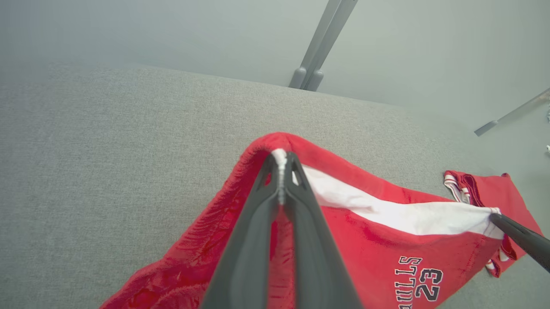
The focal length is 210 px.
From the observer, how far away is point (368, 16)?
0.58m

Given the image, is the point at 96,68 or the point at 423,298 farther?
the point at 96,68

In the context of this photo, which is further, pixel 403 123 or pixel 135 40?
pixel 135 40

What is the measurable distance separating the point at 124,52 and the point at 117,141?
0.48 metres

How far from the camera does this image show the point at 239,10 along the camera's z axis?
0.53 m

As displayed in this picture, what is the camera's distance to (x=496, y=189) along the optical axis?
386 mm

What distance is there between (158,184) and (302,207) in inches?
9.09

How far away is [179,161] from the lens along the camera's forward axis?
0.884 ft

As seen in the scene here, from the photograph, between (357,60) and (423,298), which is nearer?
(423,298)

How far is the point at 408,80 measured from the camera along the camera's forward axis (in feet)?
2.55

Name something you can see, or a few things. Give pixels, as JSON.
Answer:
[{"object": "garment", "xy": [370, 240]}]

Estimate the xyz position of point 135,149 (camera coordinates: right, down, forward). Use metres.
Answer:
(-0.177, 0.003, 0.263)

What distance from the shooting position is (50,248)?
18.9 centimetres

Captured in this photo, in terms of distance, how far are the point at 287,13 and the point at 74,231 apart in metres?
0.61

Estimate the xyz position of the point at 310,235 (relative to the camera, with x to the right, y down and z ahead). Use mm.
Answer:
(11, 27, 63)

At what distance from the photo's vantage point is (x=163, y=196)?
24.1 cm

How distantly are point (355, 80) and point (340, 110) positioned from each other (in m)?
0.40

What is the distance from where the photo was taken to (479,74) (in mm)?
765
